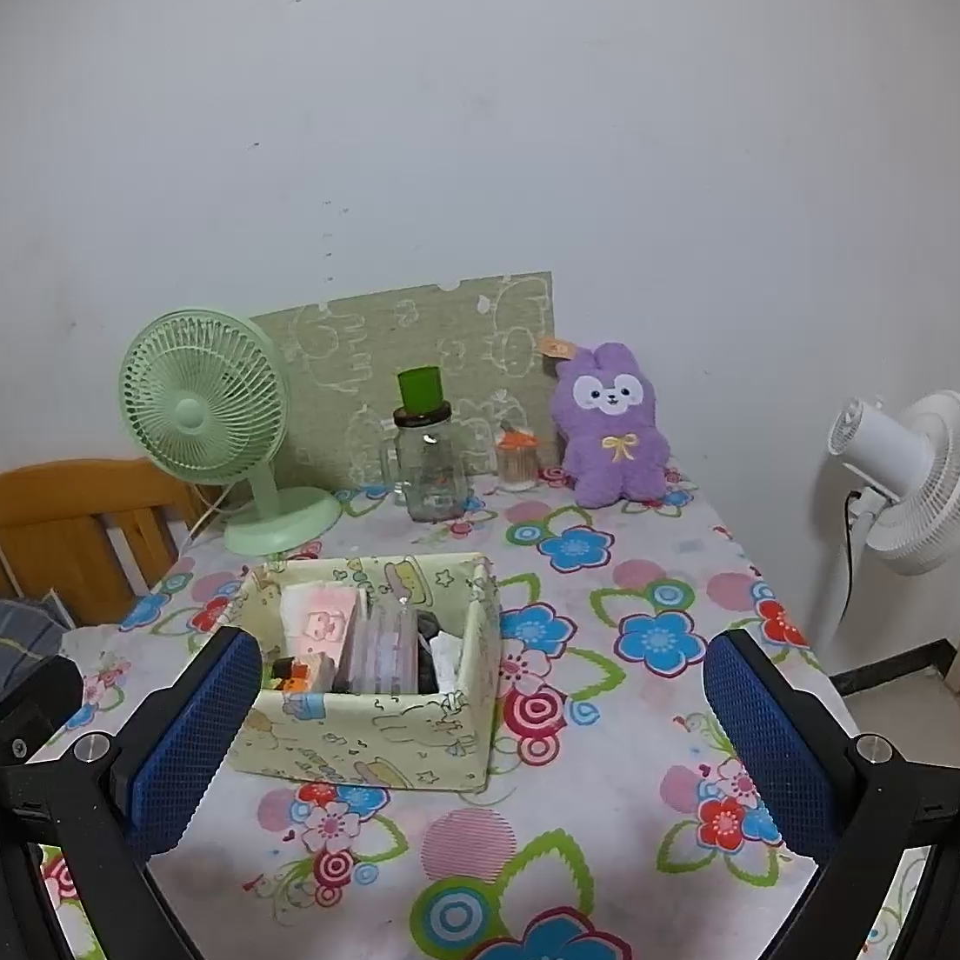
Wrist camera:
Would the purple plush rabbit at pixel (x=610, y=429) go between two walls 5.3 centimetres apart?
no
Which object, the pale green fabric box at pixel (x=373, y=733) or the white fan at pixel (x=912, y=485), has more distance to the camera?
The white fan is farther.
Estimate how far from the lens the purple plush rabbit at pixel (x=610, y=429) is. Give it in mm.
Around 642 millimetres.
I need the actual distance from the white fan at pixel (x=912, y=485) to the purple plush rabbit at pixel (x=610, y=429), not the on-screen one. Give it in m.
Around 0.469 metres, point to point.
